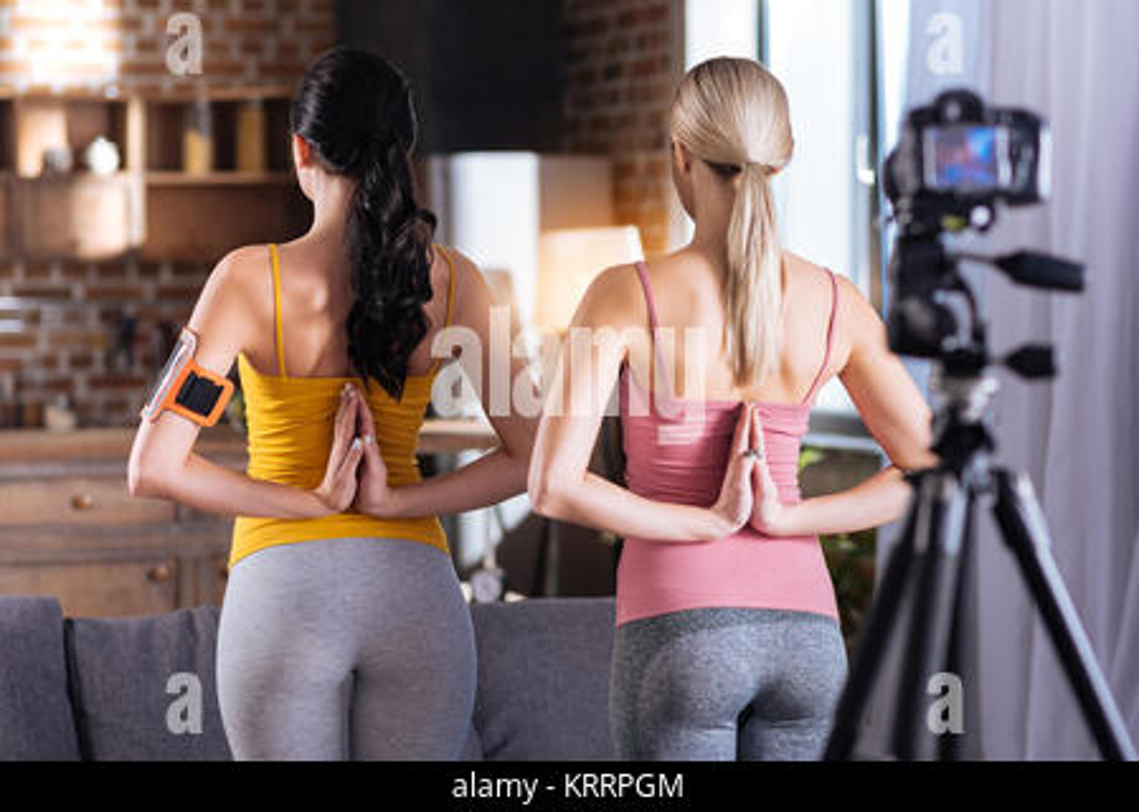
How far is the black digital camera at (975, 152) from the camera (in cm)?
322.3
